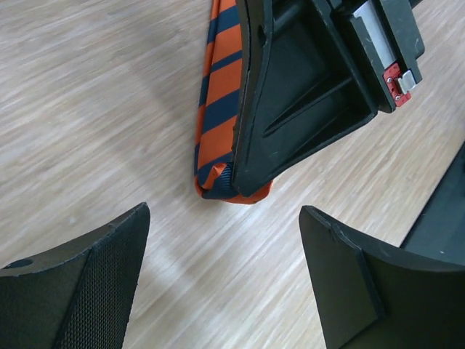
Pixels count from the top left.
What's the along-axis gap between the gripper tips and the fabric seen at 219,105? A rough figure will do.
11 centimetres

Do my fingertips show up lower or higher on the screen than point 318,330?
higher

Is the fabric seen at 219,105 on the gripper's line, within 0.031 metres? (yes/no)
yes

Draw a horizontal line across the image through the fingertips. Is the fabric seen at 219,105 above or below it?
above

